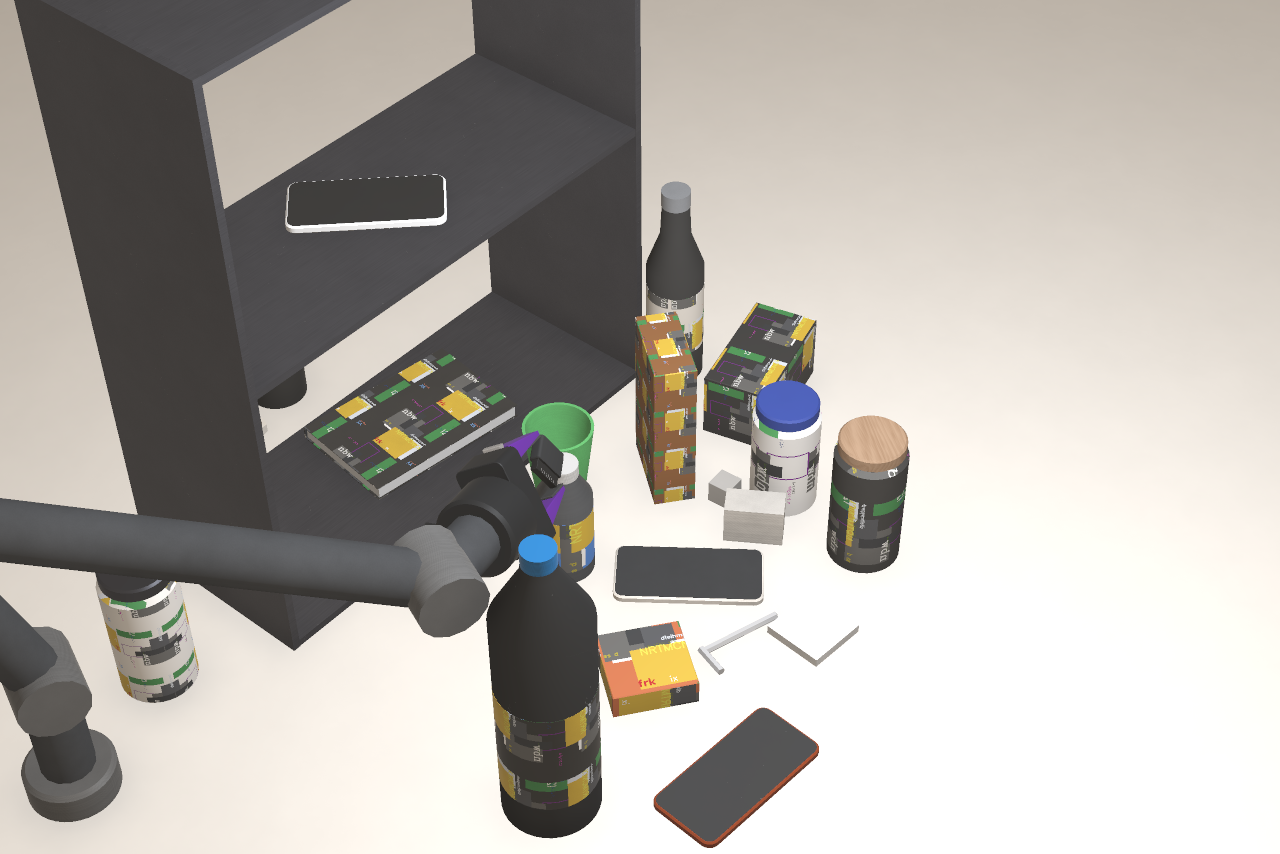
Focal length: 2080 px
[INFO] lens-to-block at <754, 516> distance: 2.00 meters
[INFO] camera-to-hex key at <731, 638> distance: 1.93 meters
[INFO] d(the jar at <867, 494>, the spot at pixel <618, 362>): 0.40 meters
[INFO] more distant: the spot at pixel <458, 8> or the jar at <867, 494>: The spot at pixel <458, 8>
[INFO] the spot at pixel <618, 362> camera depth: 2.21 meters
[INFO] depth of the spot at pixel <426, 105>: 2.02 meters
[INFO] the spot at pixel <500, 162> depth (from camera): 1.95 meters
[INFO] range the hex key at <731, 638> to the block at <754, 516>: 0.13 meters
